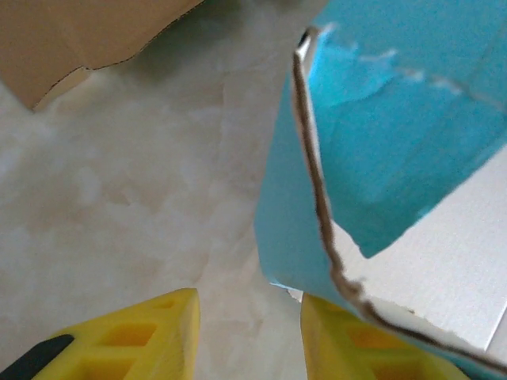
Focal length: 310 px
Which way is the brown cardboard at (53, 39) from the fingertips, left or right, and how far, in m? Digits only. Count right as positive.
-0.147
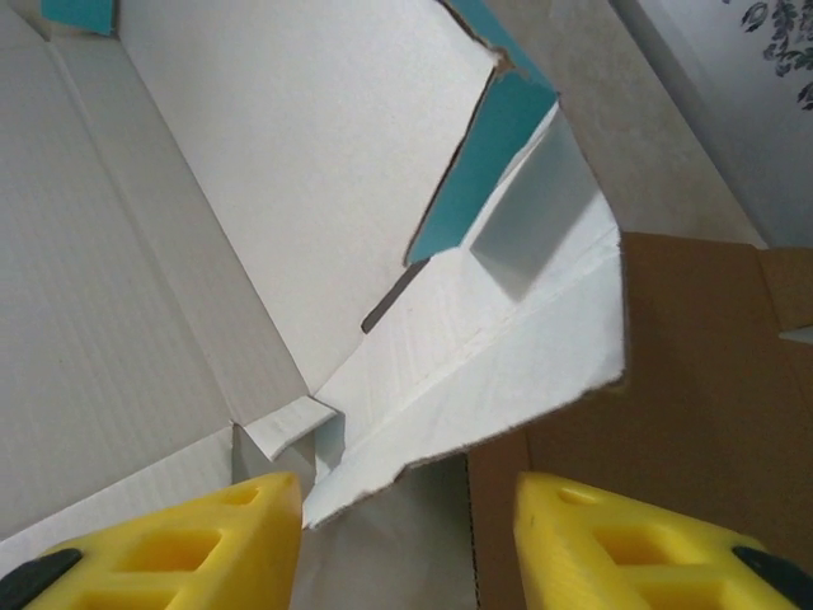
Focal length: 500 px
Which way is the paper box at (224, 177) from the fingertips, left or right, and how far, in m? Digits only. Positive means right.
-0.071
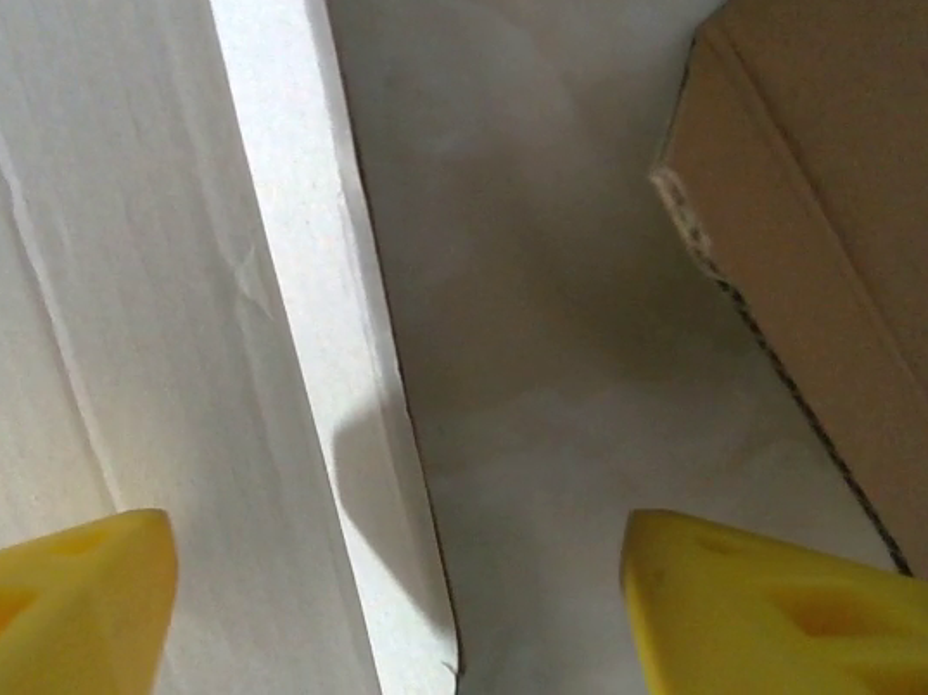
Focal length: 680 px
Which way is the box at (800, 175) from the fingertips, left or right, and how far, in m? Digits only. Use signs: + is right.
0.062
